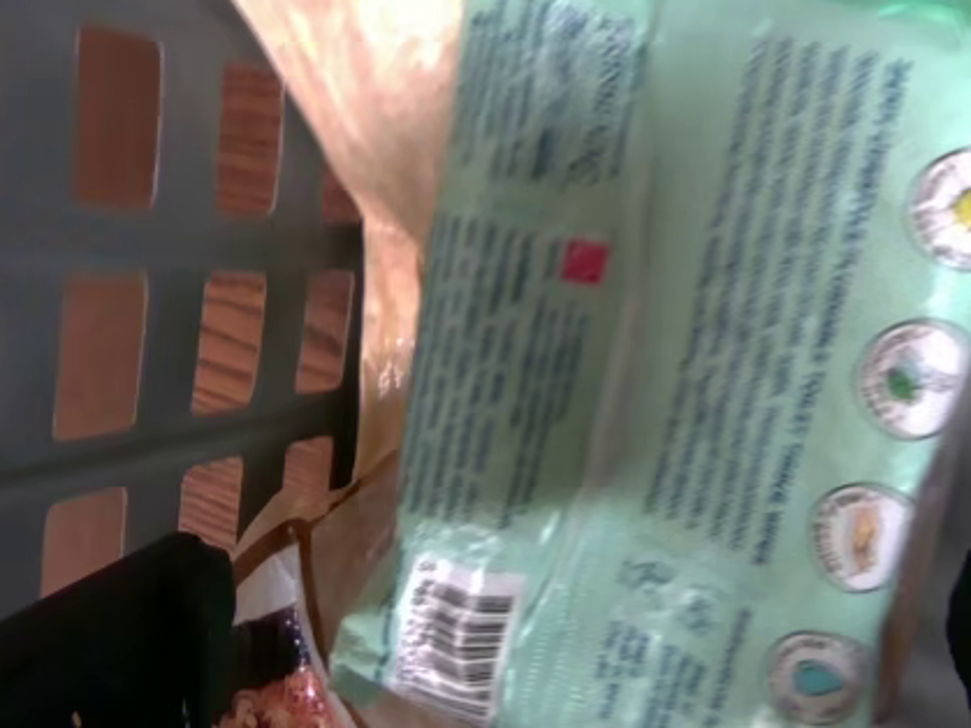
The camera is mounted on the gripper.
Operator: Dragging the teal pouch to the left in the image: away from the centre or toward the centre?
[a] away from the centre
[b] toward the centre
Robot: b
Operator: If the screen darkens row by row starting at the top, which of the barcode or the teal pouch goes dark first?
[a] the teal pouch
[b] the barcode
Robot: a
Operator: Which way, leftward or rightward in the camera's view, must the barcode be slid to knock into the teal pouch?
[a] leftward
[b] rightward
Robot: b
